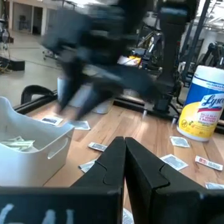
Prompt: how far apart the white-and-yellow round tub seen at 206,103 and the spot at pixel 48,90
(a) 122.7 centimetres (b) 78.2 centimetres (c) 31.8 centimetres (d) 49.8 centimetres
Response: d

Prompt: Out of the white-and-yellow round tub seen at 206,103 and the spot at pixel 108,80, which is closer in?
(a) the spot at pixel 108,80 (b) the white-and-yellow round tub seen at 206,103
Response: a

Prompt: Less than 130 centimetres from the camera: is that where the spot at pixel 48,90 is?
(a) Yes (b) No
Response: a

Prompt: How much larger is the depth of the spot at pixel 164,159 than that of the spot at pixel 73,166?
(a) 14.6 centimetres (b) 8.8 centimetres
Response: b

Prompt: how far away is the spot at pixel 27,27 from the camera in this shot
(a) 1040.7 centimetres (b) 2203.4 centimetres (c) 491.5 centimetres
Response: c

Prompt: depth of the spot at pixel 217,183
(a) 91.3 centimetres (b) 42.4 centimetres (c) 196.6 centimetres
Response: b

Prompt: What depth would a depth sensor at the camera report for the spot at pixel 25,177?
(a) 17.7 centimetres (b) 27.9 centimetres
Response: b

